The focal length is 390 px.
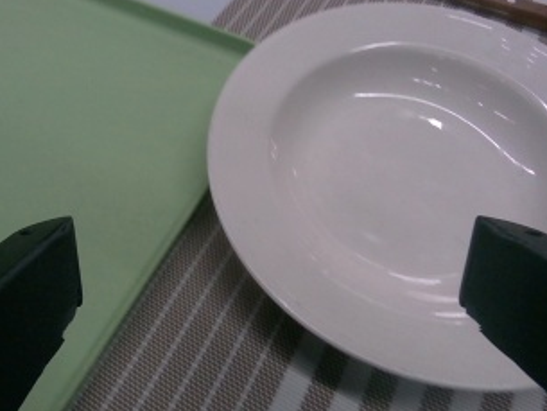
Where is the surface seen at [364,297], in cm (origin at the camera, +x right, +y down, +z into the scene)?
(3.8, 3.8, 16.8)

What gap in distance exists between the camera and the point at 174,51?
26.0 cm

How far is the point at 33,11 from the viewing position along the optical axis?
268mm

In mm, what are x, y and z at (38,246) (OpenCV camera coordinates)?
(-45, 8, 70)

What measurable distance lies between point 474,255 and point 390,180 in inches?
5.07

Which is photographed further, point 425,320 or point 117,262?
point 117,262

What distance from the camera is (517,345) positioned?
3.26 inches

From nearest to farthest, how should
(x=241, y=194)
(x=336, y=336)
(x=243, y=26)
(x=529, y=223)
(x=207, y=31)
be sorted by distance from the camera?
(x=336, y=336) → (x=241, y=194) → (x=529, y=223) → (x=207, y=31) → (x=243, y=26)

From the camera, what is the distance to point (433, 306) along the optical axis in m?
0.177

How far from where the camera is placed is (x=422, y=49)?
0.238 metres

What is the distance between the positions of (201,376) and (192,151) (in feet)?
0.398

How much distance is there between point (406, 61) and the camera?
0.240 m

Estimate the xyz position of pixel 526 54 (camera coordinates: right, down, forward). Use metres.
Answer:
(0.141, -0.085, 0.235)

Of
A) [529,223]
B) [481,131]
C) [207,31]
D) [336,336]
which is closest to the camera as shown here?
[336,336]

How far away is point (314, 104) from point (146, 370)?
0.165 meters

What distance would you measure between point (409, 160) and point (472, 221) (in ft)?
0.147

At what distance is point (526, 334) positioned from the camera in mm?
81

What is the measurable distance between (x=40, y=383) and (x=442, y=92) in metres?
0.262

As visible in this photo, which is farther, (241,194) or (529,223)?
(529,223)

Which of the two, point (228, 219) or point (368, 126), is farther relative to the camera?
point (368, 126)

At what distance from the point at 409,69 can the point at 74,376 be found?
24.3 centimetres

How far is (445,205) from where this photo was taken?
0.215 metres

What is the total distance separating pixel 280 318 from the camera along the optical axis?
0.609 ft
